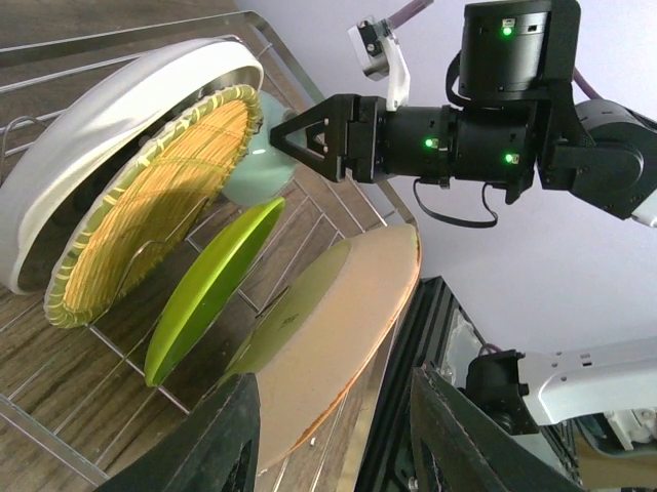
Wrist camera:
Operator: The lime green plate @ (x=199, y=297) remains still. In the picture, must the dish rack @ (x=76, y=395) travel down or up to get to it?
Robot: up
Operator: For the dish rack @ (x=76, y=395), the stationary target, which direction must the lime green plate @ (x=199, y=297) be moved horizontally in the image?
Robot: left
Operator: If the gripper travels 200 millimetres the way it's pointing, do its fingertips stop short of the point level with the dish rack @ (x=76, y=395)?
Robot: no
